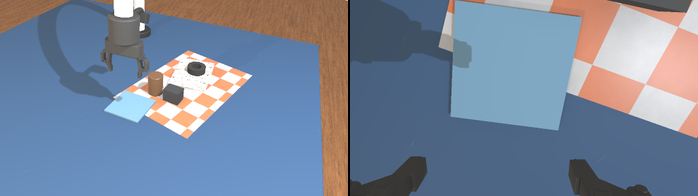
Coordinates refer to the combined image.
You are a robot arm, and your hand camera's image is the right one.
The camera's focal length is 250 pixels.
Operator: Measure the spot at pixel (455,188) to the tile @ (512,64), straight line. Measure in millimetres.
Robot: Around 155 millimeters
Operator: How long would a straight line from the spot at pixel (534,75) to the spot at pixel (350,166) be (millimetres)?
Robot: Around 222 millimeters
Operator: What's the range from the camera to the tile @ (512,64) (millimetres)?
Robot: Around 222 millimeters
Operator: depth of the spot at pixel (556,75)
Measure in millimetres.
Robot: Around 226 millimeters
